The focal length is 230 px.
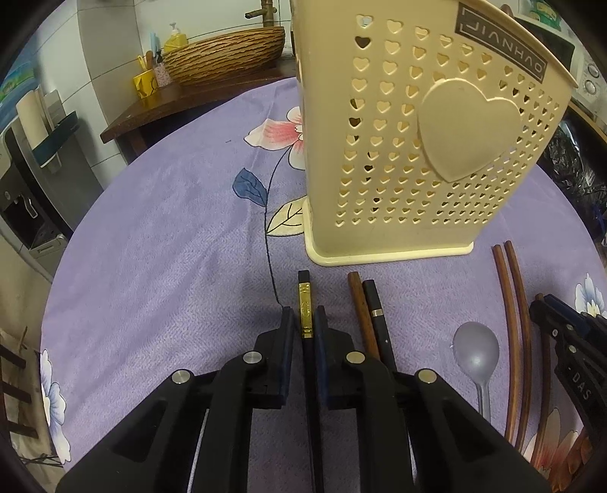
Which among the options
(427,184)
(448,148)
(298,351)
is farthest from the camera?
(298,351)

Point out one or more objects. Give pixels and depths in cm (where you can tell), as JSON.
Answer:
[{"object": "woven basin", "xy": [227, 52]}, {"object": "purple flowered tablecloth", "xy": [170, 247], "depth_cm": 15.7}, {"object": "brown chopstick", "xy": [360, 307], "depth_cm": 12.6}, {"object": "water dispenser", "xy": [22, 197]}, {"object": "grey spoon", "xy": [475, 348], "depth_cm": 11.0}, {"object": "yellow mug", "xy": [146, 81]}]

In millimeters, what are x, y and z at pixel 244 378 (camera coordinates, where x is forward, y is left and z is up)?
(66, 19, -40)

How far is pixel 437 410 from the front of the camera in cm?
4.8

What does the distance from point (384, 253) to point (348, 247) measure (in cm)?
2.7

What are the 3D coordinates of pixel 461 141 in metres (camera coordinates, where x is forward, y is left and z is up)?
(0.069, -0.063, 0.045)

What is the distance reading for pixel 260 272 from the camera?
0.473 ft

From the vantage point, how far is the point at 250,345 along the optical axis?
119 millimetres

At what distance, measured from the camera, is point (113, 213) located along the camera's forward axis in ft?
0.608

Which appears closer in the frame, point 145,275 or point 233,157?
point 145,275

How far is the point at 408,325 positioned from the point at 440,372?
3.6 cm

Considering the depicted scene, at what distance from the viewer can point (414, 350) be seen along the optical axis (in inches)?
4.50

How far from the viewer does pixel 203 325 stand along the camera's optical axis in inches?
4.92

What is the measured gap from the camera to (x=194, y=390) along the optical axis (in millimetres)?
61

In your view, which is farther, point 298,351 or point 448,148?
point 298,351

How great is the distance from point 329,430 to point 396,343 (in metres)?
0.061

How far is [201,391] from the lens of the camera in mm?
63

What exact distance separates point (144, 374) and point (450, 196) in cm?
20.4
